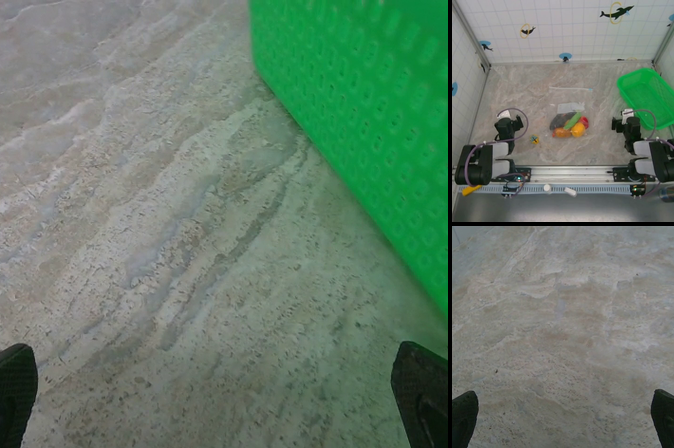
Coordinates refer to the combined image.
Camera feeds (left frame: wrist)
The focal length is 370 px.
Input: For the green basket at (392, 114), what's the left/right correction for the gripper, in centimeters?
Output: right 5.4 centimetres
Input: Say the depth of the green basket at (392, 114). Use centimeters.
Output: 11.2 centimetres
